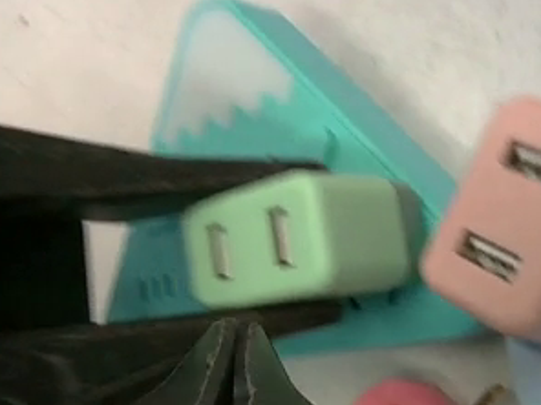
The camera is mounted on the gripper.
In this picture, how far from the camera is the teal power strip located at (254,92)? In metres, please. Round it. 0.21 metres
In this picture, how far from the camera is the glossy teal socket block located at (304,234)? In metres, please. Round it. 0.15 metres
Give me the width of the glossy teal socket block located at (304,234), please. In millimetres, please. 26 millimetres
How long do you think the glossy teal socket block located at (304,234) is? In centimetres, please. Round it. 5 centimetres
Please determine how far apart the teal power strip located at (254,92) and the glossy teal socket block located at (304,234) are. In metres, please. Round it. 0.08 metres
